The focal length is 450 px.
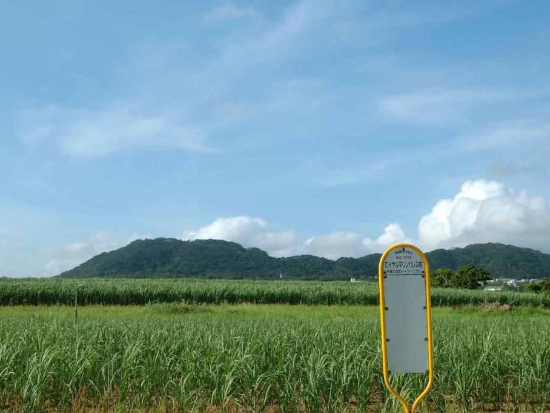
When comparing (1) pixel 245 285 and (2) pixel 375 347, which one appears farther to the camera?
(1) pixel 245 285

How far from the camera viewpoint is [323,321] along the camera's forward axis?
1128cm

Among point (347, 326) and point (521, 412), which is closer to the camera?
point (521, 412)

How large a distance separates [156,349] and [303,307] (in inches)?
729

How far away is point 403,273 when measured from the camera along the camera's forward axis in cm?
433

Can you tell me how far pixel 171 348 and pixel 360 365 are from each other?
8.42 feet

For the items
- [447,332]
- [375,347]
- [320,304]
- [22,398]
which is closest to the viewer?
[22,398]

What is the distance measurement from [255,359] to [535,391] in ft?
12.3

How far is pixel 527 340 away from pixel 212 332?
5150mm

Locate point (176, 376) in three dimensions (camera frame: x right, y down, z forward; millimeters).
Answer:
(-1290, 2228, 5933)

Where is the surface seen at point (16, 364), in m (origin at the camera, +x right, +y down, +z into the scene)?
(-3.45, 2.10, 6.04)

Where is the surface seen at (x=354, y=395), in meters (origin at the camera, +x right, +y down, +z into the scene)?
(1.06, 2.53, 6.02)

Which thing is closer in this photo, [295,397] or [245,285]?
[295,397]

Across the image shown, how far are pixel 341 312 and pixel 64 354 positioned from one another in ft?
55.2

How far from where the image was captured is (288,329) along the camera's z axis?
26.2 feet

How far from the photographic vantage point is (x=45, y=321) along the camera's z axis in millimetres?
10872

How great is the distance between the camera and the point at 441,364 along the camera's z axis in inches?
233

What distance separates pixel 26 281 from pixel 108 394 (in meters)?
34.9

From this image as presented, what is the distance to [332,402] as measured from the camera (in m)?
5.31

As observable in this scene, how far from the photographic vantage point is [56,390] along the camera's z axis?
5.46 metres

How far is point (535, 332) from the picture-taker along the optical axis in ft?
28.7

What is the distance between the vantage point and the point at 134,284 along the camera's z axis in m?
28.3

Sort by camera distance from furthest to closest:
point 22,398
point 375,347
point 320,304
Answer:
point 320,304 → point 375,347 → point 22,398
